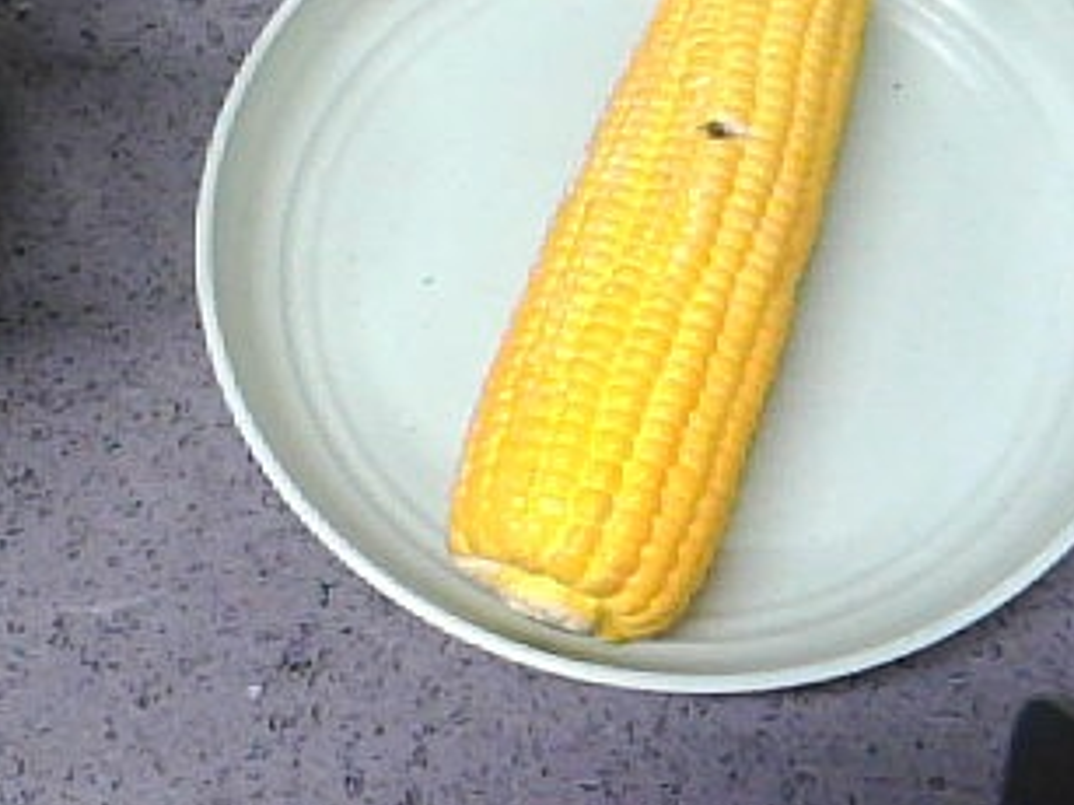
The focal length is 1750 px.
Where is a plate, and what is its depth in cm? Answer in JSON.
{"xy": [974, 386], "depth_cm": 35.0}
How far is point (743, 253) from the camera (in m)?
0.321
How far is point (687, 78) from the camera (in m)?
0.334
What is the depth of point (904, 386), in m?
0.352
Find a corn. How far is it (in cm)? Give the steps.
Pixel: (631, 372)
Edge pixels: (577, 180), (801, 262)
Apparent size = sqrt((801 - 577)**2 + (262 - 180)**2) = 239 px
Physical size ~ 4.5 cm
Depth = focal length * physical size / apparent size = 1750 * 4.5 / 239 = 32.9 cm
